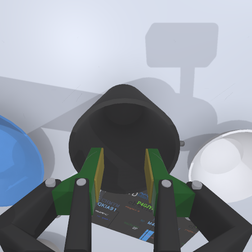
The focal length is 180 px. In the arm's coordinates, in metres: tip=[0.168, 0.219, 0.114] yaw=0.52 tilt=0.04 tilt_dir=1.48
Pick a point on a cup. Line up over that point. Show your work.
Cup: at (124, 138)
Where the gripper would land: (123, 109)
Offset right in the image ≈ 0.002 m
Offset up in the image ≈ -0.023 m
Image right, in the arm's axes = (cos(yaw), sin(yaw)) = (cos(0.52), sin(0.52)) = (0.868, 0.497)
Image up, in the arm's axes = (-sin(yaw), cos(yaw)) = (-0.497, 0.868)
Move = offset right × image right + offset up × image up = 0.002 × (0.868, 0.497) + (-0.023) × (-0.497, 0.868) = (0.013, -0.019) m
Goal = tip + move = (0.168, 0.219) + (0.013, -0.019) = (0.181, 0.200) m
Distance to move = √(0.013² + (-0.019)²) = 0.023 m
Lined up before moving (within 0.02 m)? 0.023 ≥ 0.02, so no
